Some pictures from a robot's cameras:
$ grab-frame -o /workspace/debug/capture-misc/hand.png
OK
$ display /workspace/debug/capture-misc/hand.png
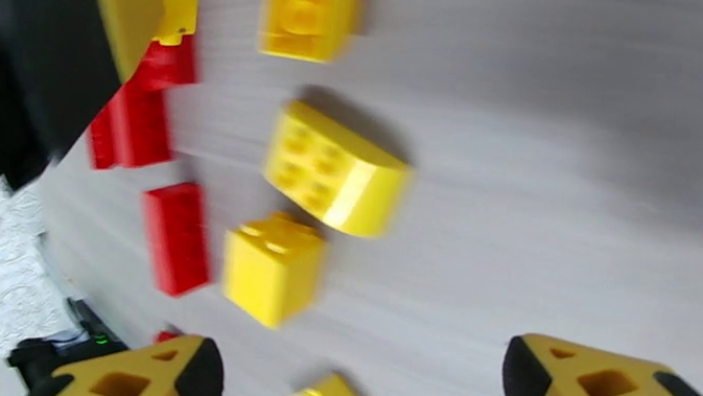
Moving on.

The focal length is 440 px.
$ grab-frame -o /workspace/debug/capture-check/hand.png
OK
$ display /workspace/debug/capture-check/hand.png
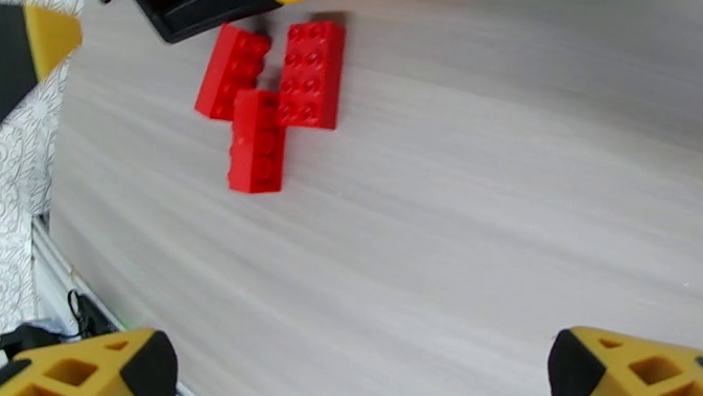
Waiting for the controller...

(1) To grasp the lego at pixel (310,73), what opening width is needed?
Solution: Around 37 mm, I'd say.
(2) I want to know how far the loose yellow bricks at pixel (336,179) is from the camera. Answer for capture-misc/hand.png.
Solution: 164 mm.
